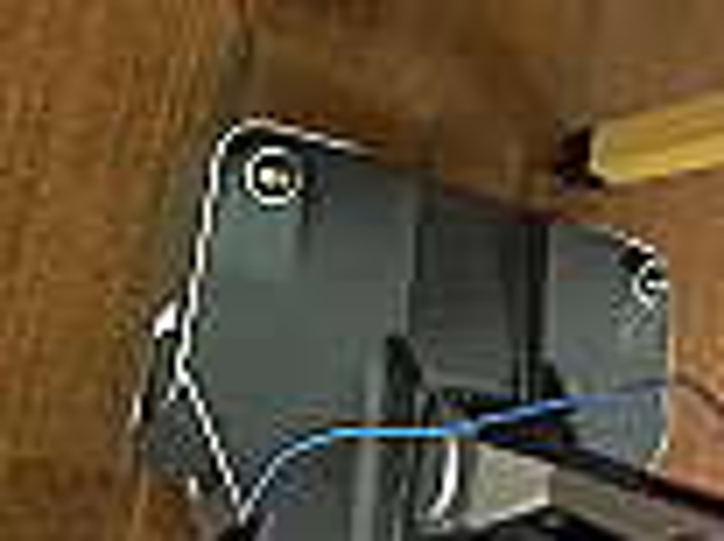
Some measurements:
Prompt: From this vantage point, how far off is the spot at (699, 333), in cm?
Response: 138.6cm

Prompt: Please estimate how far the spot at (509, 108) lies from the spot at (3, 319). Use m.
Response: 0.862m

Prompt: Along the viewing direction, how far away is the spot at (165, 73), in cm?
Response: 85.7cm

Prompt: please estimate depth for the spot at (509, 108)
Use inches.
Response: 44.8in

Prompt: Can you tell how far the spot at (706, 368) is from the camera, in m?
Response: 1.392m

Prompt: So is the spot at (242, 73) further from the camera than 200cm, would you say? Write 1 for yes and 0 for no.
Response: 0

